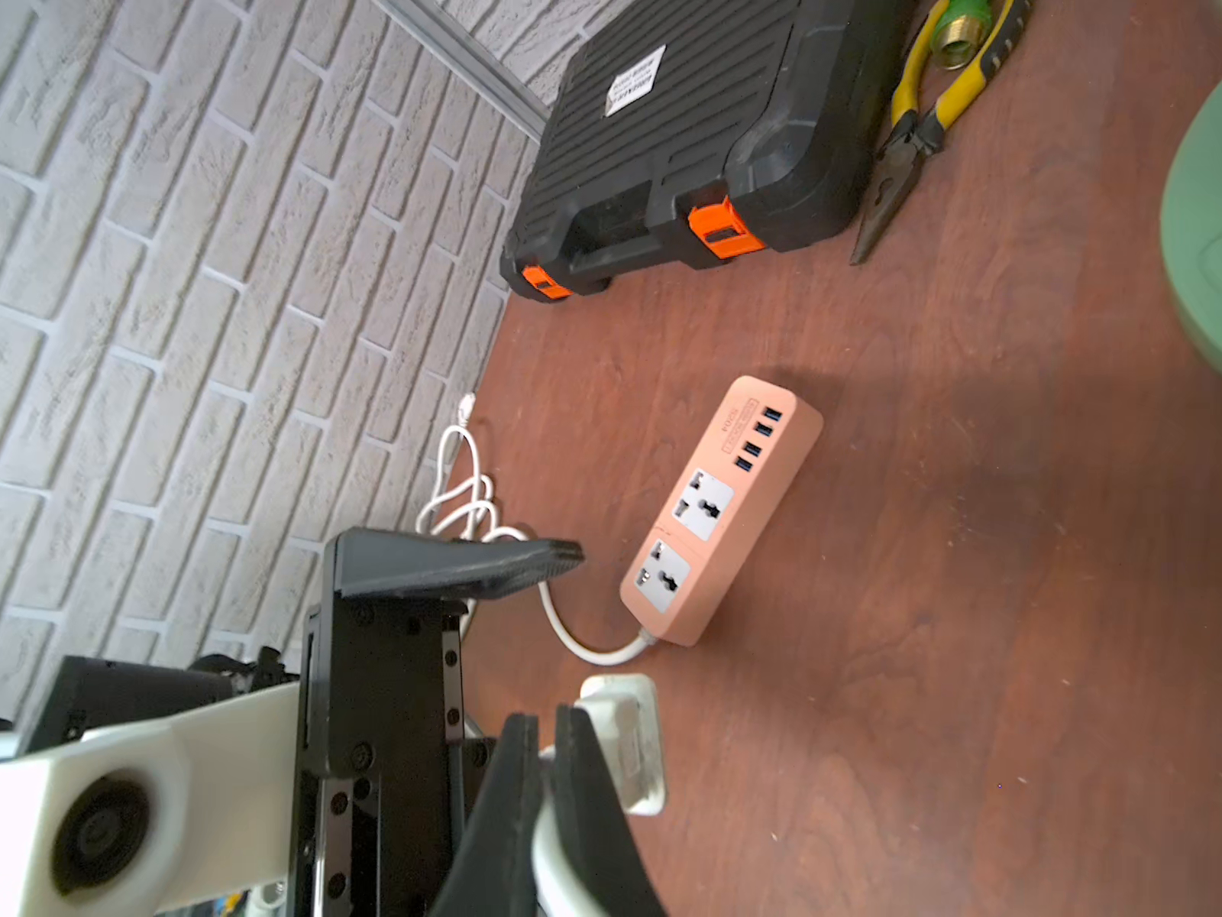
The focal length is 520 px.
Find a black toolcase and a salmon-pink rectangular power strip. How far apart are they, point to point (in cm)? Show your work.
Black toolcase: at (719, 109), depth: about 34.4 cm
Salmon-pink rectangular power strip: at (760, 437), depth: about 29.8 cm
Difference across the image: about 20.5 cm
Depth difference = 34.4 - 29.8 = 4.6 cm
Distance = sqrt(difference across the image^2 + depth difference^2) = sqrt(20.5^2 + 4.6^2) = 21.0 cm
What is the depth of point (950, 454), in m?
0.251
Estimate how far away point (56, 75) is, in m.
0.492
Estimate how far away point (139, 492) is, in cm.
55.4
